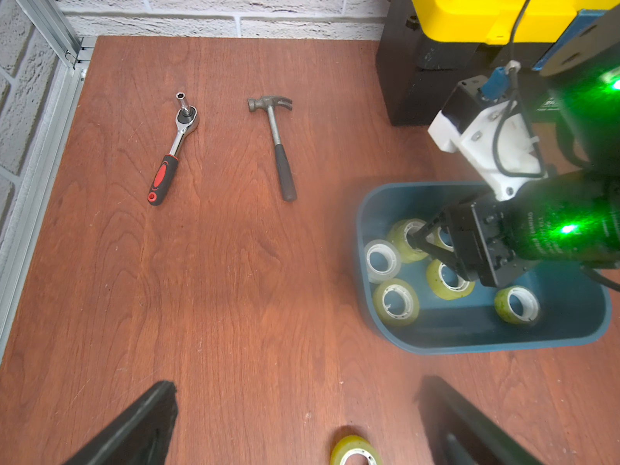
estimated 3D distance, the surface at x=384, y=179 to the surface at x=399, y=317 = 179 mm
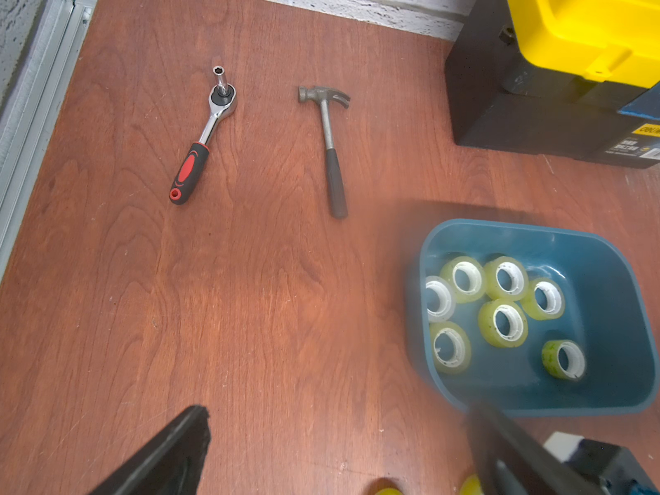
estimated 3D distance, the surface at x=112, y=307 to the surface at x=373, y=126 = 349 mm
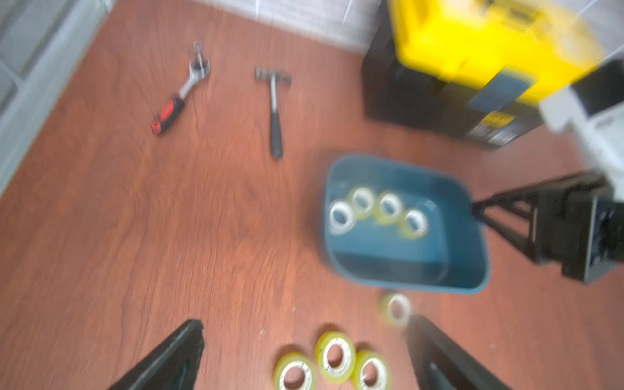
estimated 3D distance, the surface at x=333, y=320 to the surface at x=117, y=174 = 339 mm
